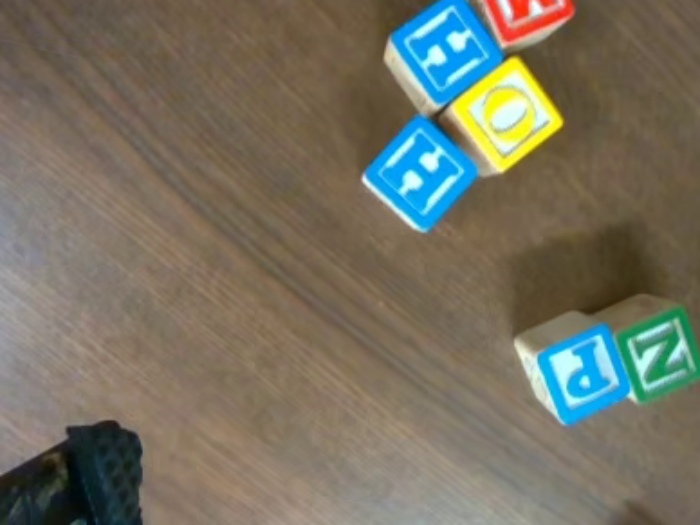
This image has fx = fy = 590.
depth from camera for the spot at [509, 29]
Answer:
19.8 centimeters
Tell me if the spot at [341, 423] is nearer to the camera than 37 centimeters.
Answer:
yes
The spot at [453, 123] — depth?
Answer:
20.6 centimeters
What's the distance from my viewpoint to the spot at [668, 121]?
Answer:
23.0 centimeters
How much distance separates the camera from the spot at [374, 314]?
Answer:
23.7 centimeters
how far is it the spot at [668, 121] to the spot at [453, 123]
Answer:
10.0 centimeters
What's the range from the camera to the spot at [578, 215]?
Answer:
23.4 centimeters
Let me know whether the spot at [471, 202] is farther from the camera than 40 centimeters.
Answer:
no
